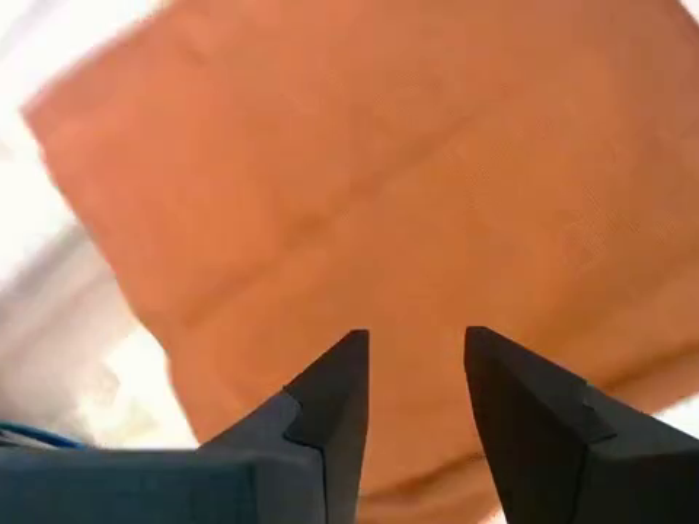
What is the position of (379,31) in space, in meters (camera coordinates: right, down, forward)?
(0.012, -0.093, 0.190)

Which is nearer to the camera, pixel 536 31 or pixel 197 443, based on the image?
pixel 536 31

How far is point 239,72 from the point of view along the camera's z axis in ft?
0.650

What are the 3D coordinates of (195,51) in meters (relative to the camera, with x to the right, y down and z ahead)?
(-0.064, -0.088, 0.200)

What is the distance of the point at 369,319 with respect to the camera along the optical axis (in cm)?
19.1

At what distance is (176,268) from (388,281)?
0.294ft

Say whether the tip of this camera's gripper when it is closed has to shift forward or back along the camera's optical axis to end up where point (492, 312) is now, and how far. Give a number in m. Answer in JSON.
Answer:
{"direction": "forward", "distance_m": 0.075}

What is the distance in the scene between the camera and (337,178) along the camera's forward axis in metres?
0.192

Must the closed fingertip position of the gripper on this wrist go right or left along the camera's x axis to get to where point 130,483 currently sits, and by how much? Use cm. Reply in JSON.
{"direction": "left", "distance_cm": 3.3}

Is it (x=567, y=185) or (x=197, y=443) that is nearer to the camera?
(x=567, y=185)

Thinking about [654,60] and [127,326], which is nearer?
[654,60]

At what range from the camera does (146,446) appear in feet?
0.680

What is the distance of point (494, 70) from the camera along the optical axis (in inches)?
7.24

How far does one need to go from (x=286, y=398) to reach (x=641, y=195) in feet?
0.554

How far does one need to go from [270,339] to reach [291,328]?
11 millimetres

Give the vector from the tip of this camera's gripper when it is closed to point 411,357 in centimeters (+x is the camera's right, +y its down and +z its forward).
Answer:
(0.9, 1.8, 8.0)

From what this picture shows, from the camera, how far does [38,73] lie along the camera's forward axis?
210 millimetres

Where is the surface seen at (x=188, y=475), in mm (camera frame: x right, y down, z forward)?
(-12, 16, 35)

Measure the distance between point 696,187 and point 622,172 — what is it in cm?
2.8

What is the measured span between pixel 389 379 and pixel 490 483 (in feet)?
0.192

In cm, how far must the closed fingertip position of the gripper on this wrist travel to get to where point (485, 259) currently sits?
8.7

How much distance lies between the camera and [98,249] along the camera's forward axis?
20.8cm

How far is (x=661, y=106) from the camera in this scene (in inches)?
6.88

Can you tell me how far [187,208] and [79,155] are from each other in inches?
2.11

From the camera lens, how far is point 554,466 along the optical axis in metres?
0.063
